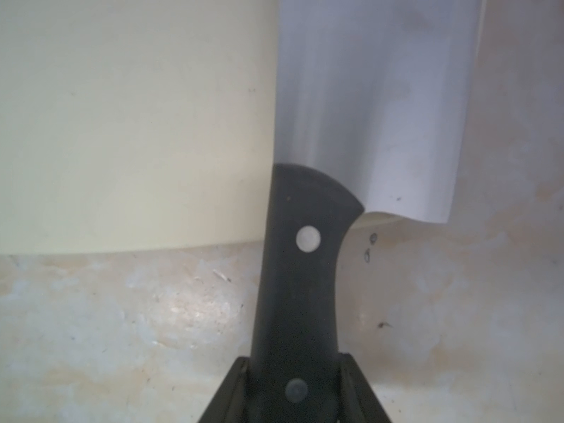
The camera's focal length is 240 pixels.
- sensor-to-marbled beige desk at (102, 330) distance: 10.6 cm.
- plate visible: No.
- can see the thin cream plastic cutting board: Yes.
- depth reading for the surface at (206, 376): 10.5 cm.
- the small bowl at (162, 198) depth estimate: Not in view.
